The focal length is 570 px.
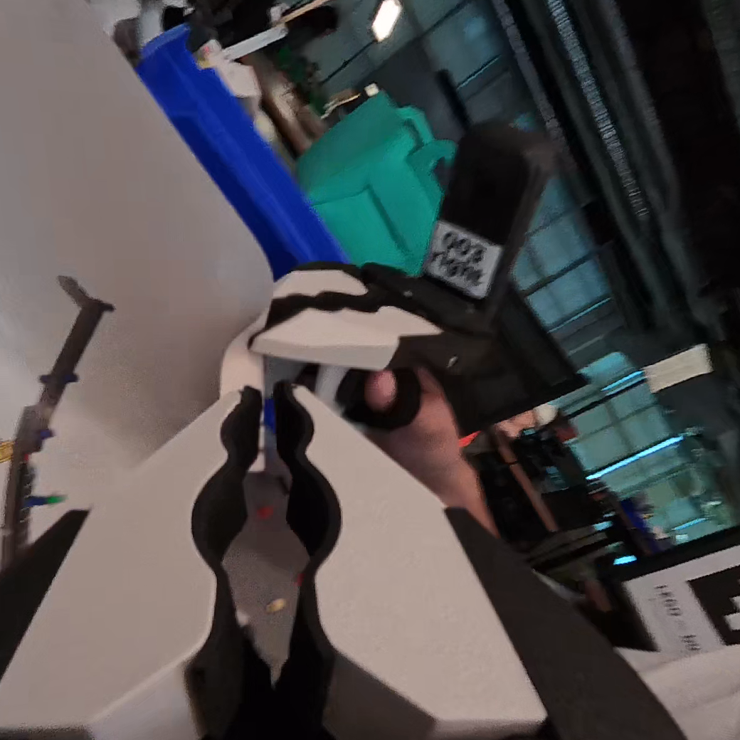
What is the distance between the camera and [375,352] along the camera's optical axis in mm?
241

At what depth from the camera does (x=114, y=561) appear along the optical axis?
77mm

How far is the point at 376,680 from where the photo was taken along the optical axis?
0.064m

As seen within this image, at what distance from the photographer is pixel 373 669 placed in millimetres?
66

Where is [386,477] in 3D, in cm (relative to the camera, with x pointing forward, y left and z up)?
(10.4, -0.2, -2.1)

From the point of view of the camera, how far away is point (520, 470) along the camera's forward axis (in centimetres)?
344.0

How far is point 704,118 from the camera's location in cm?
511.5

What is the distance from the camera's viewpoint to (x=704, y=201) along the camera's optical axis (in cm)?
544.5

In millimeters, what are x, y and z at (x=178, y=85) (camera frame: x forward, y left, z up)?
(492, 163, 225)

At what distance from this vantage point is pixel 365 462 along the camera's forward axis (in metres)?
0.108

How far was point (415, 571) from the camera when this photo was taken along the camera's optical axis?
0.272 feet
